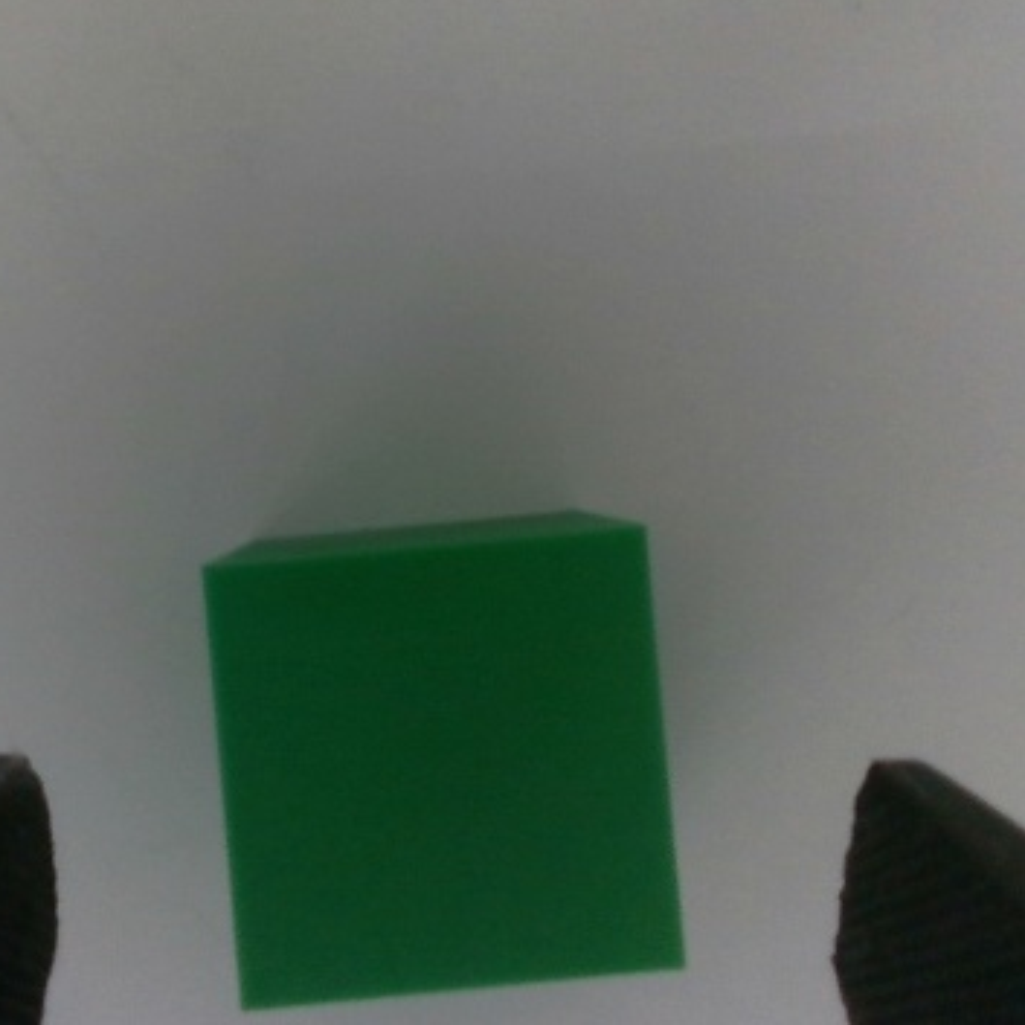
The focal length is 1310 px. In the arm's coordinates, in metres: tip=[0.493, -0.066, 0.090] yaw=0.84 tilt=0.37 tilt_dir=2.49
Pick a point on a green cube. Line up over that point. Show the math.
Green cube: at (454, 863)
Spot straight below the gripper: (448, 788)
Gap right in the image ≈ 0.001 m
Gap up in the image ≈ -0.009 m
Image right, in the arm's axes = (cos(yaw), sin(yaw)) = (cos(0.84), sin(0.84)) = (0.667, 0.745)
Image up, in the arm's axes = (-sin(yaw), cos(yaw)) = (-0.745, 0.667)
Move = gap right · image right + gap up · image up = 0.001 · (0.667, 0.745) + (-0.009) · (-0.745, 0.667) = (0.007, -0.005) m
Target = tip + move = (0.493, -0.066) + (0.007, -0.005) = (0.500, -0.071) m
Distance to move = √(0.007² + (-0.005)²) = 0.009 m
Lined up before the move (within 0.02 m)? 0.009 < 0.02, so yes
